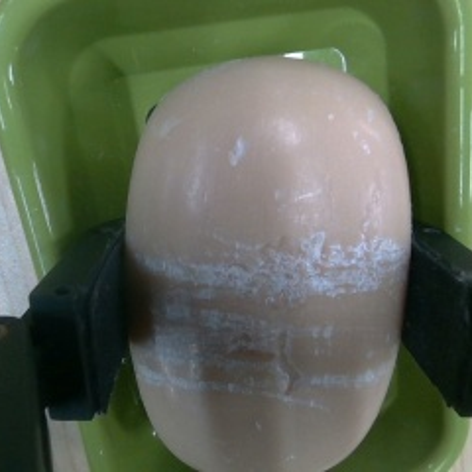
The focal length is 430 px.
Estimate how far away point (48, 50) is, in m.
0.08
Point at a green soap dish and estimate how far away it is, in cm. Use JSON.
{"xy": [85, 58], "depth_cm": 9.5}
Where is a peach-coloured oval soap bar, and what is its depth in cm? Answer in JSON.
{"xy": [268, 231], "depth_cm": 6.3}
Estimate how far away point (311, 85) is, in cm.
6.6
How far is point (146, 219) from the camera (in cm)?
6.9
